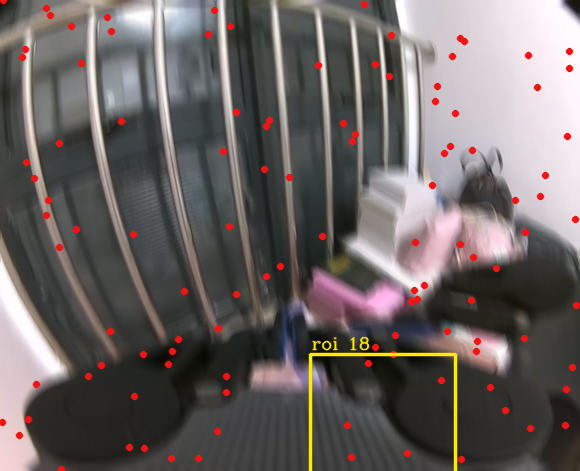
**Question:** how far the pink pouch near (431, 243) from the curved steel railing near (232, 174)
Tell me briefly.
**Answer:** 0.50 m

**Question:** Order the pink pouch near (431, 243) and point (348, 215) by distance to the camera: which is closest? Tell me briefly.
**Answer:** That would be the pink pouch near (431, 243).

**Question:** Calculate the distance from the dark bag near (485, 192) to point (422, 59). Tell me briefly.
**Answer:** Around 0.63 m.

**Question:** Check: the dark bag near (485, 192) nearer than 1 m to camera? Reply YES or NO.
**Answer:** YES

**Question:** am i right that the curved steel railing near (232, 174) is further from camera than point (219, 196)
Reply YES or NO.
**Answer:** NO

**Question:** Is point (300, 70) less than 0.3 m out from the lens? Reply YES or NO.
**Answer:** NO

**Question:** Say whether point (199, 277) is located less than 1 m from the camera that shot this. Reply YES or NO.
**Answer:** YES

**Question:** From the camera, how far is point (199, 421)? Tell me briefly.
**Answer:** About 0.05 m from the camera.

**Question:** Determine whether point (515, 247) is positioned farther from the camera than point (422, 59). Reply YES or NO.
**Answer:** NO

